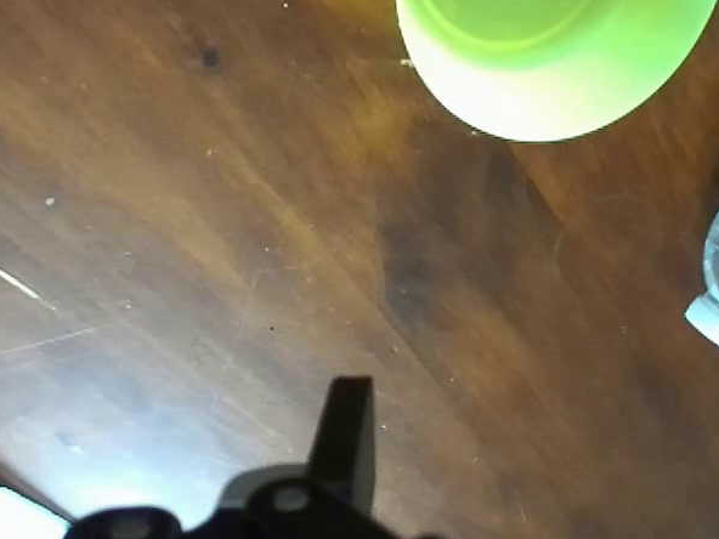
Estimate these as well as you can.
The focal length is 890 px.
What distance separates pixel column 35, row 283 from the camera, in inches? 14.0 in.
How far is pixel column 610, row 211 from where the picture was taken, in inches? 16.3 in.
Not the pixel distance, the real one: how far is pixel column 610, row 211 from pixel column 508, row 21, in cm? 11.3 cm.
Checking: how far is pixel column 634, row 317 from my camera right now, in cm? 45.4 cm.
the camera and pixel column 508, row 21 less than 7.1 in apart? No.
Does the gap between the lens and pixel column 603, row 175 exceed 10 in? Yes.
